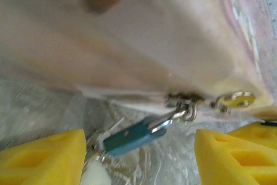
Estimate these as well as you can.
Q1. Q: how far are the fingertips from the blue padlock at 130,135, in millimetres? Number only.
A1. 5

